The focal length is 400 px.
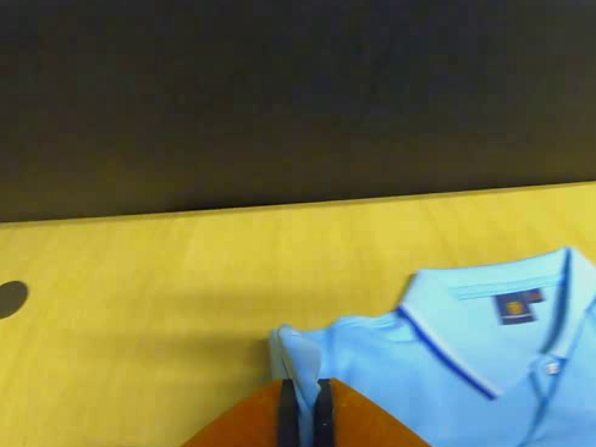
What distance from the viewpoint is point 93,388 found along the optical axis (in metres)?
0.204

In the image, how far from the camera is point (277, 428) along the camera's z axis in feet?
0.339

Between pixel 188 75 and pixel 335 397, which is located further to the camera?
pixel 188 75

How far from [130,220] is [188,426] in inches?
9.24

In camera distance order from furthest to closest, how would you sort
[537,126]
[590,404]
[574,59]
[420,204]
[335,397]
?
[420,204] → [537,126] → [574,59] → [590,404] → [335,397]

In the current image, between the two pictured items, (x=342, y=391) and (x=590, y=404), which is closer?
(x=342, y=391)

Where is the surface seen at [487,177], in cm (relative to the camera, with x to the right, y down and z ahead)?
(17.4, -4.7, 33.2)

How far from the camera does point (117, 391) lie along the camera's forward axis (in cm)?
20.5

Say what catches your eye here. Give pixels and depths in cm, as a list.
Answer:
- light blue shirt [545,396]: 18.5 cm

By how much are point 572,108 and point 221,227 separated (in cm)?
32.6

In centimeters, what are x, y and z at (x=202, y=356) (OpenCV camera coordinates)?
(-6.0, 9.4, 22.9)

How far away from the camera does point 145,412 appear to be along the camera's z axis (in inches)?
7.61

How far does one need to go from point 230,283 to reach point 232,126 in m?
0.128

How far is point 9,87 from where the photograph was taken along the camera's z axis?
0.208 m

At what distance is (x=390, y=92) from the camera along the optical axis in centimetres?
24.9

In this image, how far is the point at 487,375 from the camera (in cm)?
20.8

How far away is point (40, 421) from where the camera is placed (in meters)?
0.177
